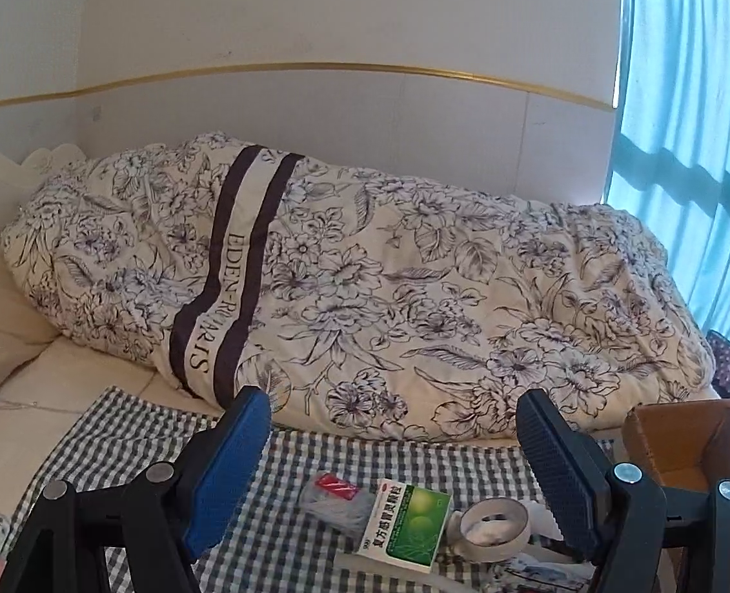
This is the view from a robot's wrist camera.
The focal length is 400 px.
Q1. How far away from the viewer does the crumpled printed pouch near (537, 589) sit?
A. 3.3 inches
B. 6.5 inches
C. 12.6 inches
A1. C

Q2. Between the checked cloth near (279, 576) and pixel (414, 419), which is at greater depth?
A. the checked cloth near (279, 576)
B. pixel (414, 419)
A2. B

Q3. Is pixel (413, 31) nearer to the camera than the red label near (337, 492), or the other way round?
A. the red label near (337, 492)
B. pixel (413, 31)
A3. A

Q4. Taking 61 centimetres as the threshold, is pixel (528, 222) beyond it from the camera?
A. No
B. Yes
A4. B

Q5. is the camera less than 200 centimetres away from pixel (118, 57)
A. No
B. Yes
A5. B

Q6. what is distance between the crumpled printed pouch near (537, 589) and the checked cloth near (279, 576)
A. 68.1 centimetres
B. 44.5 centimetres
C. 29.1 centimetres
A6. C

